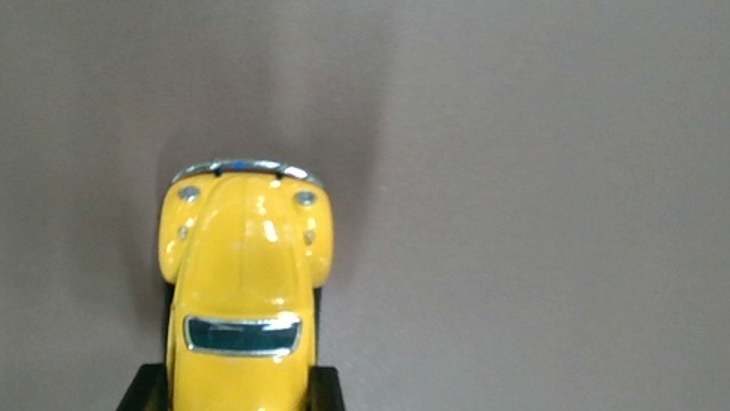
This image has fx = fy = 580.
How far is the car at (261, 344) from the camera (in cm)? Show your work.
True size: about 3.7 cm
Endpoints: (167, 344), (315, 344)
Size in the image = 315 - 167 = 148 px
Distance = focal length * true size / size in the image = 580 * 3.7 / 148 = 14.5 cm
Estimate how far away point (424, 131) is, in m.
0.165
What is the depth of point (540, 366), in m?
0.180
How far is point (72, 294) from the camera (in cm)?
16.8
